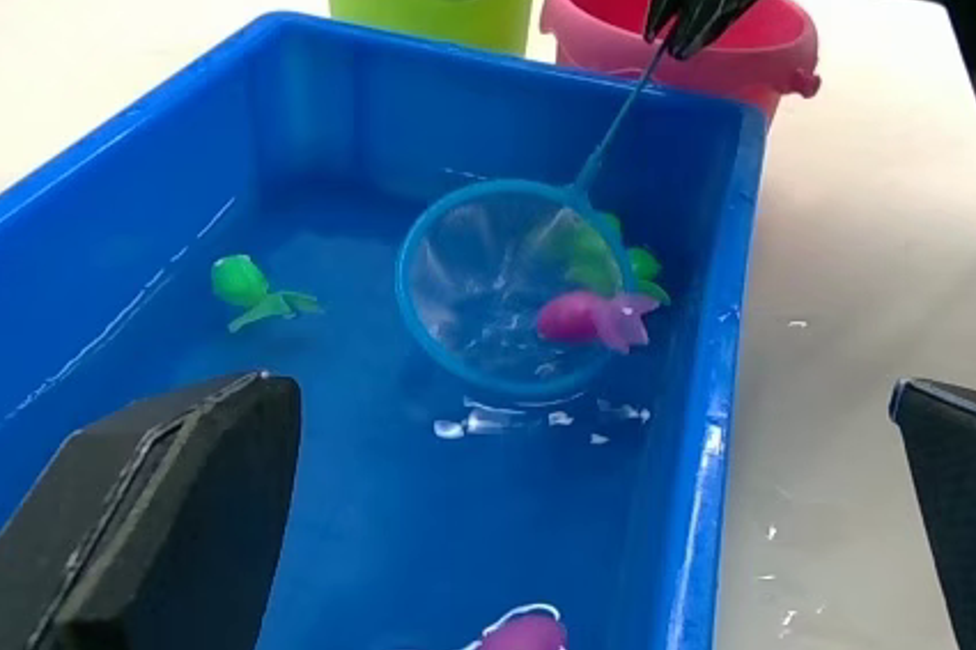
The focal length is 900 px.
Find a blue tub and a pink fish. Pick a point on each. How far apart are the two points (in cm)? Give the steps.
Blue tub: at (295, 150), depth ≈ 35.1 cm
Pink fish: at (582, 315), depth ≈ 27.3 cm
Offset across the image ≈ 13.0 cm
Depth offset = 35.1 - 27.3 = 7.8 cm
Straight-line distance = √(offset across the image² + depth offset²) = √(13.0² + 7.8²) = 15.2 cm
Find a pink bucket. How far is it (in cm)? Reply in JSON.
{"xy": [740, 74], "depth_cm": 30.5}
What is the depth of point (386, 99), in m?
0.34
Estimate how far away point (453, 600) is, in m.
0.22
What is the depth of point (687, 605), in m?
0.16
